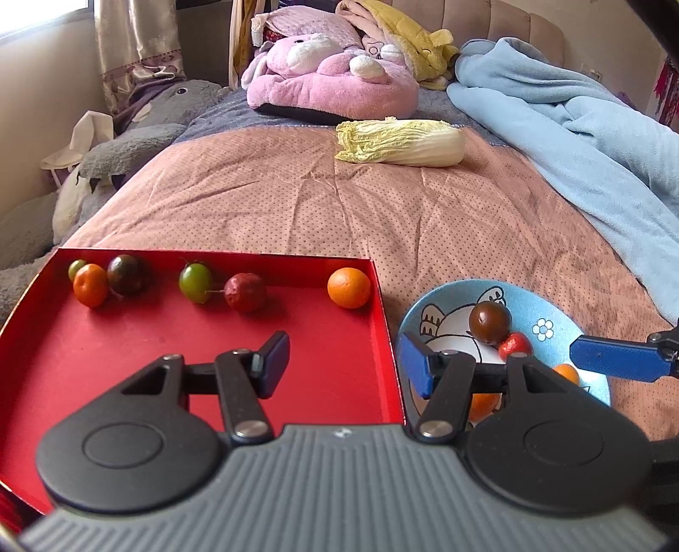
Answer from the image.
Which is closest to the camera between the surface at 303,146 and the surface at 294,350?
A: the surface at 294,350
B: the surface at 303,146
A
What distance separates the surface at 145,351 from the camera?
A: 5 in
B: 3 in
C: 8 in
C
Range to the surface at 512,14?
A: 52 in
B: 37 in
A
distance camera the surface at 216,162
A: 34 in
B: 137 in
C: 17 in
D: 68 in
C
